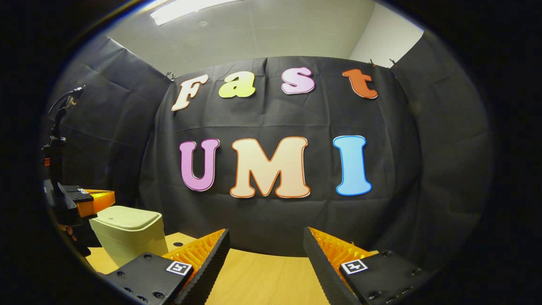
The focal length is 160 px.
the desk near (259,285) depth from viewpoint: 32.1 cm
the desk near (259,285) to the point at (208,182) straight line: 57.0 cm
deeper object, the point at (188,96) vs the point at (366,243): The point at (188,96)
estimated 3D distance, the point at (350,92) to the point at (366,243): 82.9 cm
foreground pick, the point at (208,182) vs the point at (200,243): The point at (200,243)
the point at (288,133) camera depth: 68.5 cm
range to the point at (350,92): 69.1 cm
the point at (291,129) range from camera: 68.8 cm
